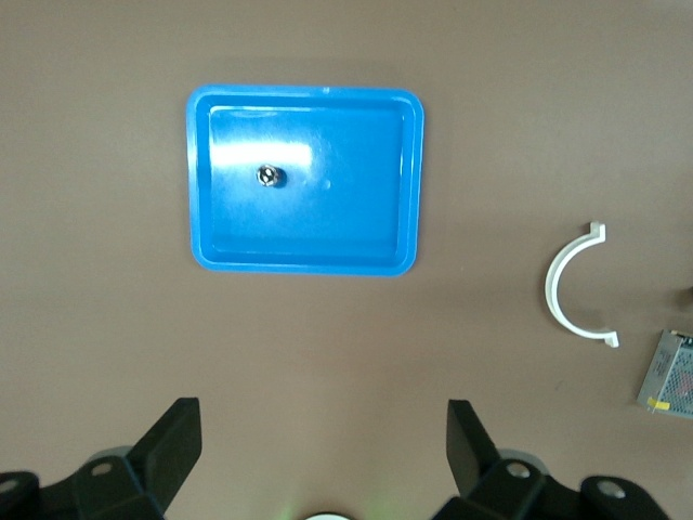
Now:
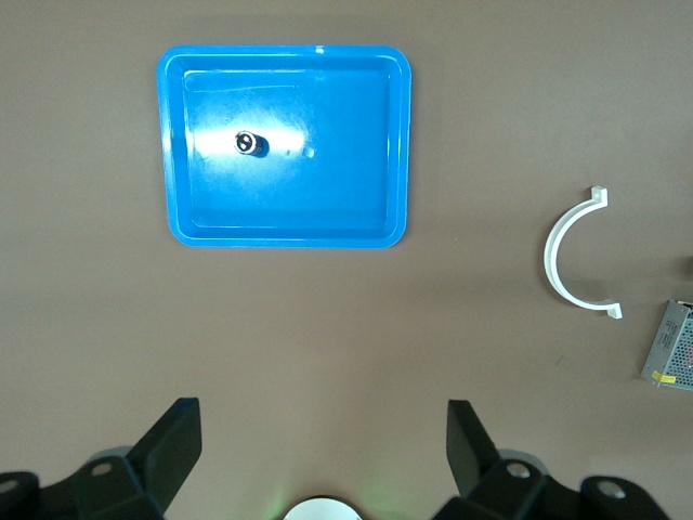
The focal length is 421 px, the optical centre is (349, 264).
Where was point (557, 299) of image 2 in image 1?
[557, 327]
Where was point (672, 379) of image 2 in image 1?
[666, 406]
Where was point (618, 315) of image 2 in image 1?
[615, 344]
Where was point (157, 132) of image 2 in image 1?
[184, 163]
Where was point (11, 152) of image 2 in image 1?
[46, 178]
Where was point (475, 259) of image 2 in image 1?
[480, 288]
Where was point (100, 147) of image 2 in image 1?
[129, 175]
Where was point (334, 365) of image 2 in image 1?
[343, 386]
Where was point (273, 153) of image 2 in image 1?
[292, 184]
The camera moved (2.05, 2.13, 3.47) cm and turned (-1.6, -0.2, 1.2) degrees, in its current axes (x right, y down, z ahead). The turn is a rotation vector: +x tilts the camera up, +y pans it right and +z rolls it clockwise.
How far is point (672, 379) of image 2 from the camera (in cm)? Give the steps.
Match in image 1: (666, 406)
Lens distortion: small
Without the rotation = (666, 406) rotated by (1.6, 0.2, -1.2) degrees = (668, 387)
Parallax in y = 387 − 379 = 8 px, too small to triangulate
Estimated depth ≈ 62.6 cm
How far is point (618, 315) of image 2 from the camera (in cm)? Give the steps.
Match in image 1: (615, 344)
Lens distortion: small
Without the rotation = (615, 344) rotated by (1.6, 0.2, -1.2) degrees = (617, 326)
Parallax in y = 326 − 315 = 11 px
Pixels from centre = 326 − 264 = 62 px
Depth = (focal length × move down − pixels from centre × move ahead) ÷ parallax = (421 × 2.13 − 62 × 3.47) ÷ 11 = (896.73 − 215.14) ÷ 11 = 681.59 ÷ 11 = 62.0 cm
